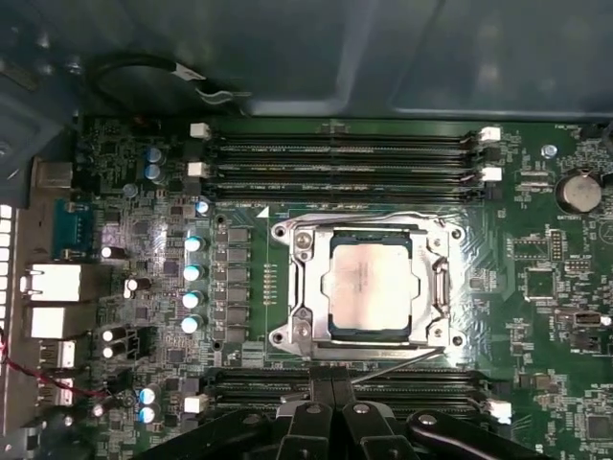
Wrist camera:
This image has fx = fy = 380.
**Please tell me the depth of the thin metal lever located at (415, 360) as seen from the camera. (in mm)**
196

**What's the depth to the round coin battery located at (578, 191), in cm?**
19.9

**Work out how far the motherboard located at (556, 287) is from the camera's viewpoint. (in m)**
0.201

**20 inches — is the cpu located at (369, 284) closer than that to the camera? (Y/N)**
Y

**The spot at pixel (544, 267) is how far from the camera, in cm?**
20.2

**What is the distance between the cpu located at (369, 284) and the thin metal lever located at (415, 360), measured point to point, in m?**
0.047

